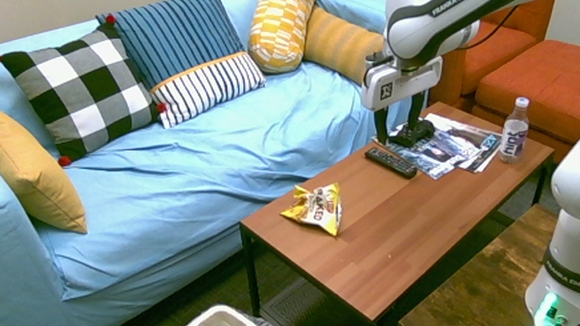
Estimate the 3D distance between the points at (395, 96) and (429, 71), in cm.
9.8
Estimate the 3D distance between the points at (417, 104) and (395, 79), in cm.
11.3
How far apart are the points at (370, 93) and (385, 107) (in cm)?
6.2
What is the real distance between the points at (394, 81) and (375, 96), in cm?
5.4
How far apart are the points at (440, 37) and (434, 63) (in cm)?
26.1
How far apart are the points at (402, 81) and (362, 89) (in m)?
0.086
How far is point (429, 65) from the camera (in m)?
1.075
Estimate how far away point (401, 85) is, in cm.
103.9
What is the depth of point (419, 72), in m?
1.065
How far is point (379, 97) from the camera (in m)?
1.012
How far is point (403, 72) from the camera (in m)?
1.018
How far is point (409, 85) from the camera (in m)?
1.056
